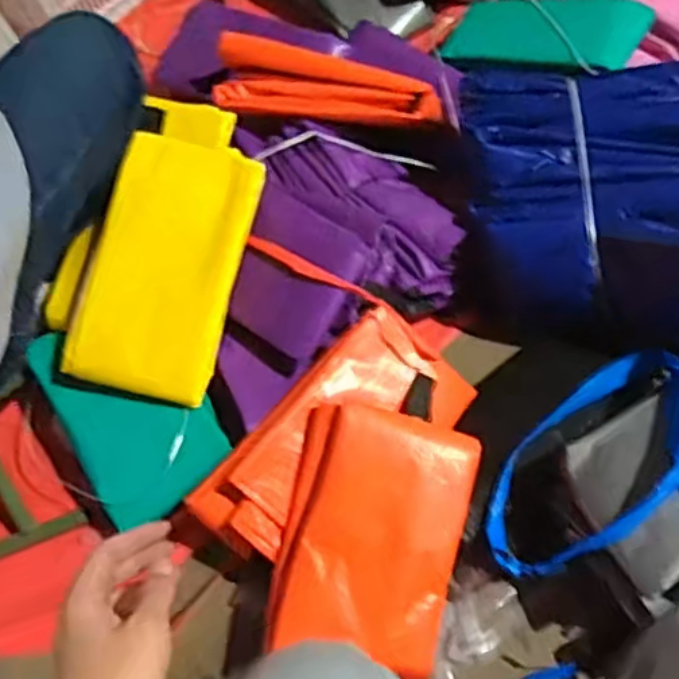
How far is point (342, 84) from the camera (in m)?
0.997
